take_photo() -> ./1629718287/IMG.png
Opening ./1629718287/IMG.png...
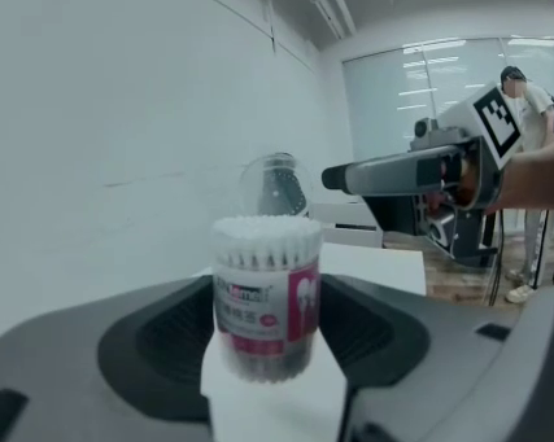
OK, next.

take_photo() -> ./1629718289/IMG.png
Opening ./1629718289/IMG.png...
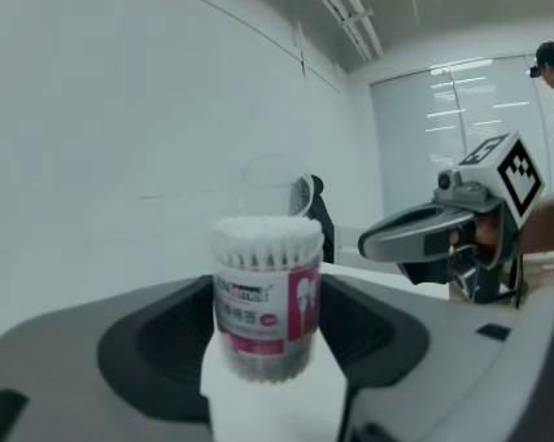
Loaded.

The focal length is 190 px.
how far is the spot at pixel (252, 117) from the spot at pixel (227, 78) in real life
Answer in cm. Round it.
I'd say 25 cm.
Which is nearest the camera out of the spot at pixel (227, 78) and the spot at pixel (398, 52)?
The spot at pixel (227, 78) is closer to the camera.
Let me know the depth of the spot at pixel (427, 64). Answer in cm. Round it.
Roughly 161 cm from the viewpoint.
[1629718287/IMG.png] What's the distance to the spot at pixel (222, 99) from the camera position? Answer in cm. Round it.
It's about 88 cm away.
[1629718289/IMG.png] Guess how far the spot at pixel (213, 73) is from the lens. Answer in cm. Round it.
Estimated at 75 cm.
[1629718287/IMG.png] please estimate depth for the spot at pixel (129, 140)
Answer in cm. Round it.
55 cm, roughly.
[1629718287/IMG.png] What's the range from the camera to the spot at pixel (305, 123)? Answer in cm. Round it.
It's roughly 173 cm from the lens.
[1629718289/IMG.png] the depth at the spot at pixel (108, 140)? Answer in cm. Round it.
49 cm, roughly.
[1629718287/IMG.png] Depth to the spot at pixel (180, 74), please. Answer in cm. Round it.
I'd say 66 cm.
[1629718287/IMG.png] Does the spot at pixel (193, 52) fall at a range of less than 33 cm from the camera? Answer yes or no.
No.
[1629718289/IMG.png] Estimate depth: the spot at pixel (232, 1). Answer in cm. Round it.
It's roughly 75 cm from the lens.
